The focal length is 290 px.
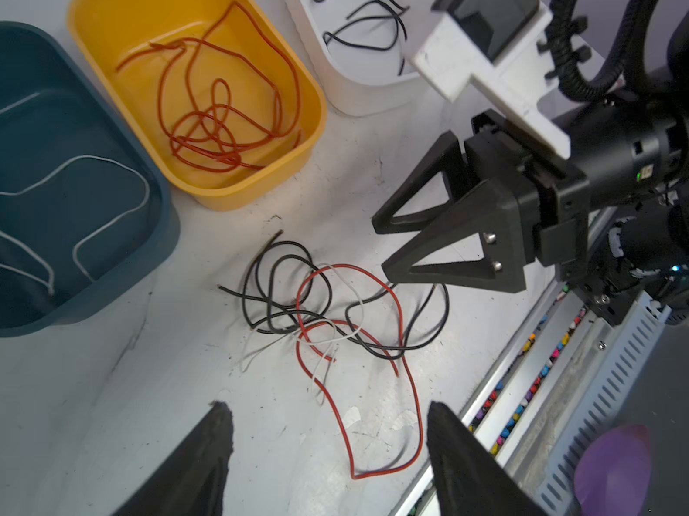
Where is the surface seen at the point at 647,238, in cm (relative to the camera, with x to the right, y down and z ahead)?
(34.0, -2.1, 34.4)

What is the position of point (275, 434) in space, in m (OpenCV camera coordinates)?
(-0.064, 0.151, 0.270)

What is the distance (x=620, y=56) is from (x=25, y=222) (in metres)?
0.456

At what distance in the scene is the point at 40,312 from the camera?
24.5 centimetres

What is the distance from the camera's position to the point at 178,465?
0.065m

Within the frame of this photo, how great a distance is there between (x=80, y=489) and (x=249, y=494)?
0.136 metres

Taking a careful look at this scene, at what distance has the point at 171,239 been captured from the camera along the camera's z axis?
25.9 centimetres

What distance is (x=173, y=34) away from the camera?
1.099 feet

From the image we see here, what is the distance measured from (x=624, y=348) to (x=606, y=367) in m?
0.034

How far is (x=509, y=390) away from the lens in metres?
0.325

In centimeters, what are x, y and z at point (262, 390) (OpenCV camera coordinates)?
(-7.8, 11.6, 27.6)

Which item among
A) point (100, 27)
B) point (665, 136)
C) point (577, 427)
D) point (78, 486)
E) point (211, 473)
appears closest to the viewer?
point (211, 473)

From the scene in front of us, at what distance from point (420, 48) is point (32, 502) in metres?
0.399

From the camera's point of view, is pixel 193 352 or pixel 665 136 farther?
pixel 193 352

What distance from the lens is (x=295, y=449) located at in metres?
0.271

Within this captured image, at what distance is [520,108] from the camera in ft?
0.452

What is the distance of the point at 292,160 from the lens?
0.268 meters

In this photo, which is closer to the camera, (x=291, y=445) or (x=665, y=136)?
(x=665, y=136)

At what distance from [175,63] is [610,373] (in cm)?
59.8

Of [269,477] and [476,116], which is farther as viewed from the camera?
[269,477]

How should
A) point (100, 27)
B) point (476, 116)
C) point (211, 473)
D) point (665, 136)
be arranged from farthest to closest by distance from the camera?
point (100, 27) → point (476, 116) → point (665, 136) → point (211, 473)

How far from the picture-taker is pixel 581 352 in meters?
0.346

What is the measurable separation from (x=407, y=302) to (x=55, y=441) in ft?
1.099
